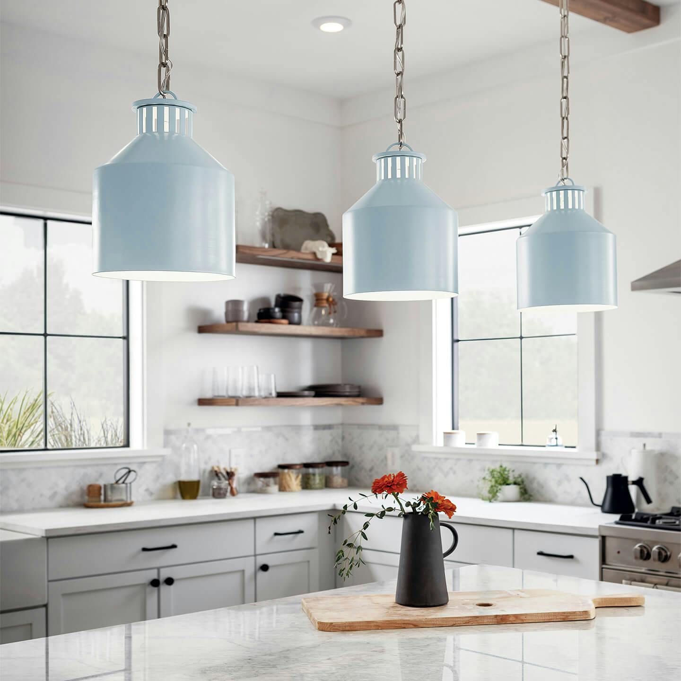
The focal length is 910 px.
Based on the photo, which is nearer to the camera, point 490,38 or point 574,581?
point 574,581

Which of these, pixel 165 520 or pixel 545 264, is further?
pixel 165 520

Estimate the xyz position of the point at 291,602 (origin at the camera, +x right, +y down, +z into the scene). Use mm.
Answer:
(-130, 688, 2385)

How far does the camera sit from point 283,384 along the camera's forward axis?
5.20m

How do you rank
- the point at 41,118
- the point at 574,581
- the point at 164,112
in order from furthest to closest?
the point at 41,118 > the point at 574,581 > the point at 164,112

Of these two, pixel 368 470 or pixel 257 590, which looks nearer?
pixel 257 590

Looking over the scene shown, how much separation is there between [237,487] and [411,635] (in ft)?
9.59

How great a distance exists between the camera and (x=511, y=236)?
4.83 meters

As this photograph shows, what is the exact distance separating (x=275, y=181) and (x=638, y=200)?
2028 millimetres

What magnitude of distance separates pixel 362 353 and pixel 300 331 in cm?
59

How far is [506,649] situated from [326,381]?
139 inches

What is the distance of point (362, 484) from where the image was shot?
5340mm

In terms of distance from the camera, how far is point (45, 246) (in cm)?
435

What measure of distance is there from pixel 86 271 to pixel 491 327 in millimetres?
3285

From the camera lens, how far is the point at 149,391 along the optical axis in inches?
179

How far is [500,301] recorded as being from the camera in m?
5.20

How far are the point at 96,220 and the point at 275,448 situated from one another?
3.77 meters

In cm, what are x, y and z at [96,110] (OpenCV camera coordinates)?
(-119, -112, 443)

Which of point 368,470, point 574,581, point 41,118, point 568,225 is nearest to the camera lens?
point 568,225

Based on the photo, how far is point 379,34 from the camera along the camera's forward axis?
14.5 ft

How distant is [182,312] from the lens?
15.5ft

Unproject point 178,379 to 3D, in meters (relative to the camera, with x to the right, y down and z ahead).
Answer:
(-0.84, 0.20, 4.71)

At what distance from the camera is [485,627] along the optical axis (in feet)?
7.00
